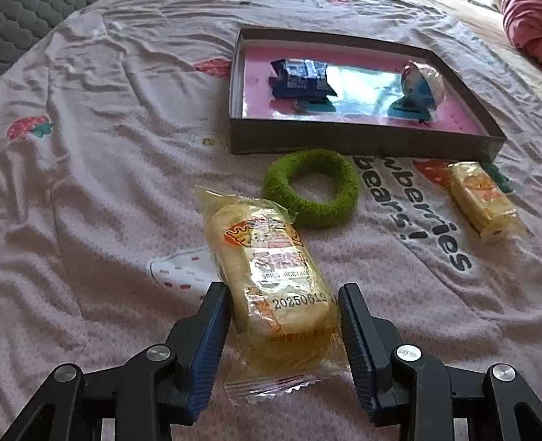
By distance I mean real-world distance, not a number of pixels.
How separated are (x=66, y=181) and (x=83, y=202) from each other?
34 millimetres

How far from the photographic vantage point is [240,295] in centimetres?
11.1

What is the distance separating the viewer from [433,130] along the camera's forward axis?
0.902 ft

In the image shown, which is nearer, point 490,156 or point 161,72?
point 490,156

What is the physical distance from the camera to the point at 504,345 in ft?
0.531

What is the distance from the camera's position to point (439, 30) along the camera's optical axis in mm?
570

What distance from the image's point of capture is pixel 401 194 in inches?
10.35

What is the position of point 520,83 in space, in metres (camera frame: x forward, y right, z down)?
(0.467, 0.504, -0.274)

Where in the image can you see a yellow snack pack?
(272,283)

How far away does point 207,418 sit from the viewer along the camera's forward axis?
14.4 cm

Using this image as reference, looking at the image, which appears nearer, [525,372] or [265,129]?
[525,372]

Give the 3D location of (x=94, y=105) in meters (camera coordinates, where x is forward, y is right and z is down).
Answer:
(0.313, -0.203, -0.128)

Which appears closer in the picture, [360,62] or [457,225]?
[457,225]

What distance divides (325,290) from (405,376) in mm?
49

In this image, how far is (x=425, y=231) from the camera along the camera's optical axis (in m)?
0.232

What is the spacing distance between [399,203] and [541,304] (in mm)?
151

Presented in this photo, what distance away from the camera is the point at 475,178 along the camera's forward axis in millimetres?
242

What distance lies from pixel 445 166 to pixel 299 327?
26.6cm
